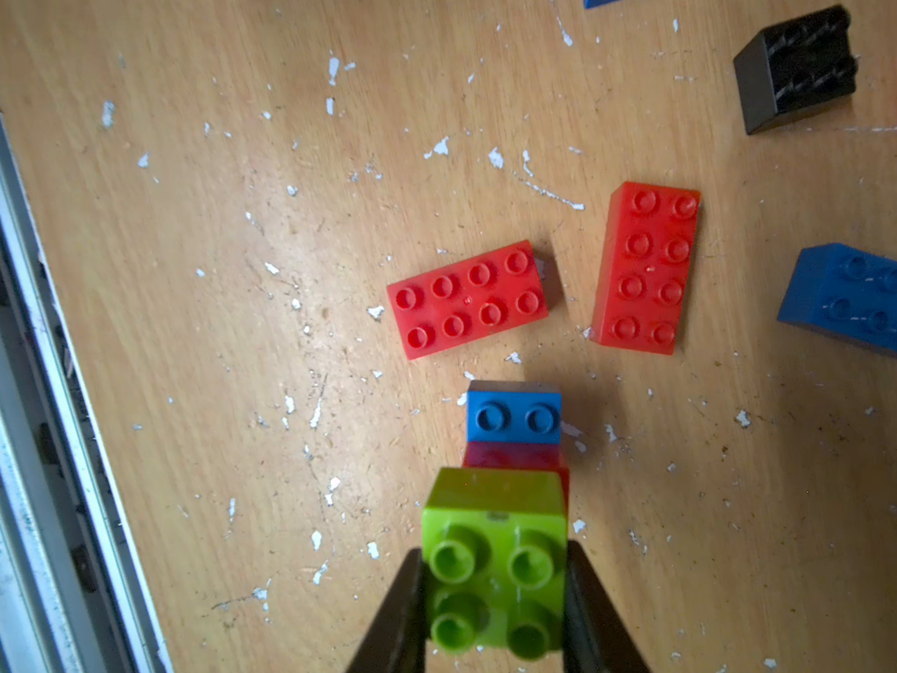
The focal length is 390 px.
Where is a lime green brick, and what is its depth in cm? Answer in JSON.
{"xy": [494, 513], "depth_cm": 8.0}
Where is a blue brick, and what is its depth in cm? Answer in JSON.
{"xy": [857, 296], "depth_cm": 15.6}
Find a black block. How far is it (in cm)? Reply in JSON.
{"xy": [795, 66], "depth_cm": 15.1}
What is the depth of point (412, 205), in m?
0.180
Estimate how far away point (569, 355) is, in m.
0.183
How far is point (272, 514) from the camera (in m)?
0.198
